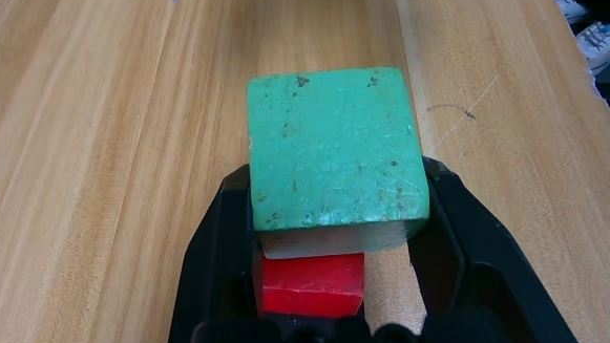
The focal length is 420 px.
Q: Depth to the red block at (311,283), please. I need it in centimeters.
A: 13 cm.
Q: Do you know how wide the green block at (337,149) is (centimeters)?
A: 4 cm.
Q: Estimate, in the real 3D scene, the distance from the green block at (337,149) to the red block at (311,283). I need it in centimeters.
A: 5 cm.
